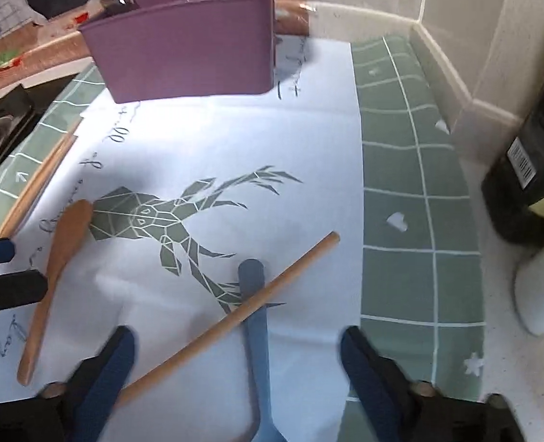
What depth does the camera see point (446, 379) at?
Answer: Point (446, 379) is at a depth of 123 mm.
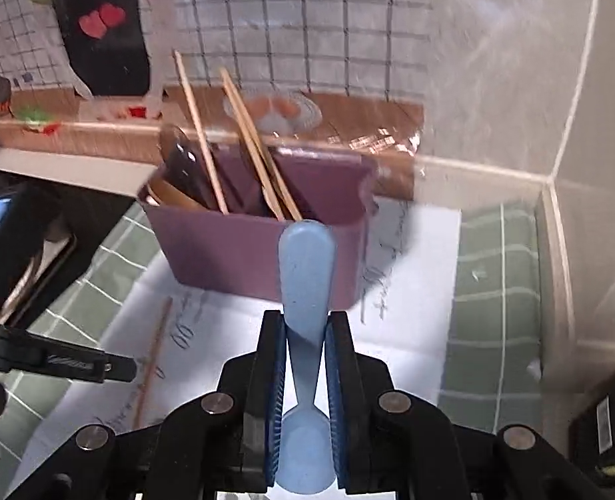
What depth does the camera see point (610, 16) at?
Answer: Point (610, 16) is at a depth of 211 mm.
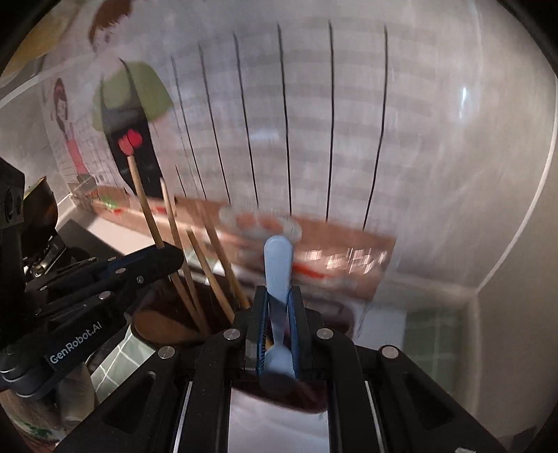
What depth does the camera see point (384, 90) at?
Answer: Point (384, 90) is at a depth of 116 mm.
